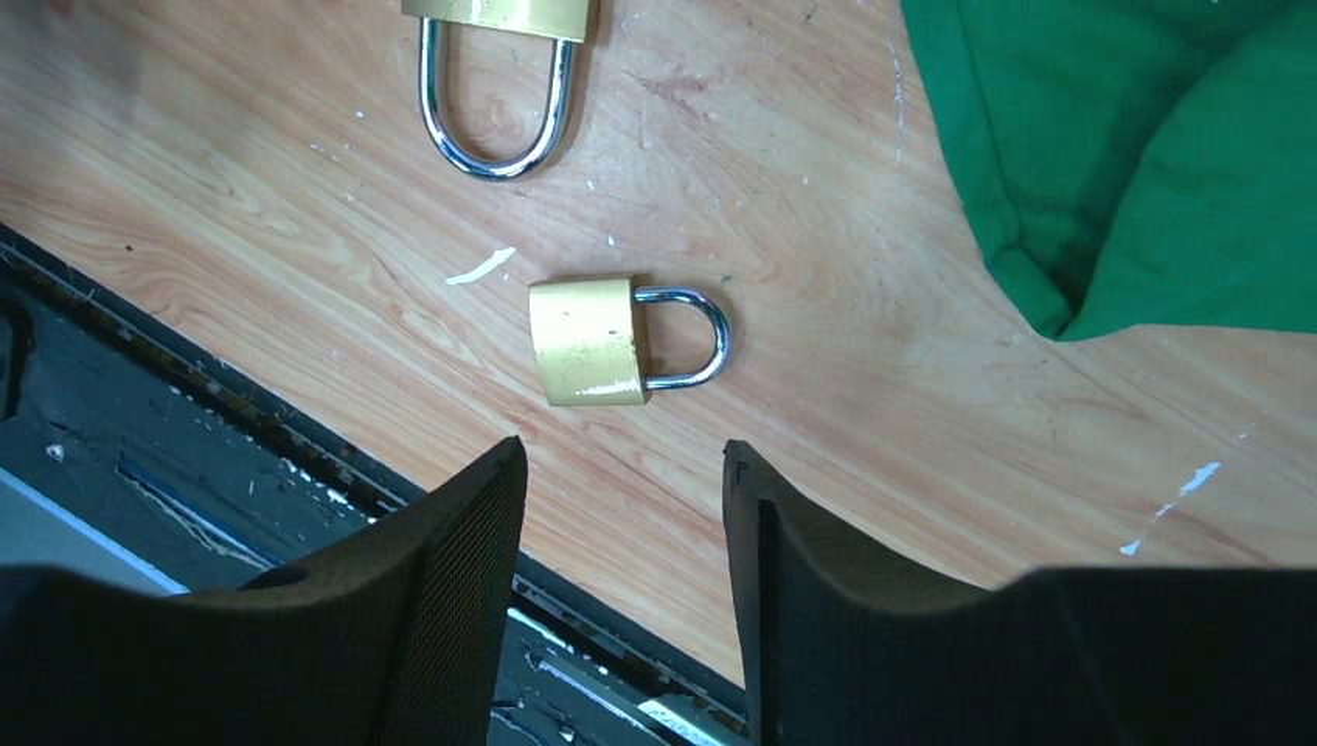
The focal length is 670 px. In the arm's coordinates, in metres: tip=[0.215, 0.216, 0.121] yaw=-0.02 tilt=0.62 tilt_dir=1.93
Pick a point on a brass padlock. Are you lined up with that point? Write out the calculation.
Brass padlock: at (587, 325)
Where the gripper would land if lowered straight down: (707, 345)
Error right in the picture ≈ -0.041 m
Error up in the picture ≈ 0.008 m
Picture right, in the arm's axes = (cos(yaw), sin(yaw)) = (cos(-0.02), sin(-0.02)) = (1.000, -0.020)
Picture up, in the arm's axes = (-sin(yaw), cos(yaw)) = (0.020, 1.000)
Move = error right × picture right + error up × picture up = -0.041 × (1.000, -0.020) + 0.008 × (0.020, 1.000) = (-0.041, 0.009) m
Target = tip + move = (0.215, 0.216) + (-0.041, 0.009) = (0.174, 0.225) m
Length of the move = √((-0.041)² + 0.009²) = 0.042 m
Lined up (within 0.02 m)? 0.042 ≥ 0.02, so no
